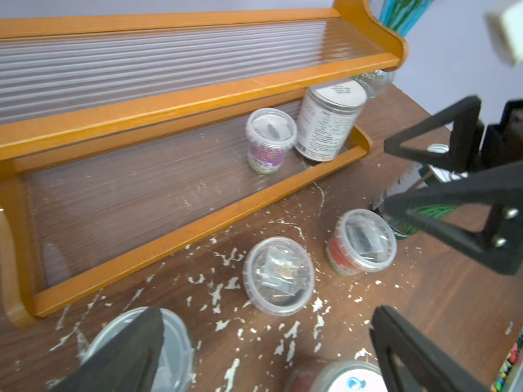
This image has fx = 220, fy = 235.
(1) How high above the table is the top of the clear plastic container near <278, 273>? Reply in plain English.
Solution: It reaches 6.6 cm.
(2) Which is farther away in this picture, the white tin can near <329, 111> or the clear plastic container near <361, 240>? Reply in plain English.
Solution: The white tin can lies farther out.
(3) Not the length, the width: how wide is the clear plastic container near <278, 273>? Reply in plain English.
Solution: 6.9 cm
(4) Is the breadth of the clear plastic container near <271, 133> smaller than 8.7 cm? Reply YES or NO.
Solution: YES
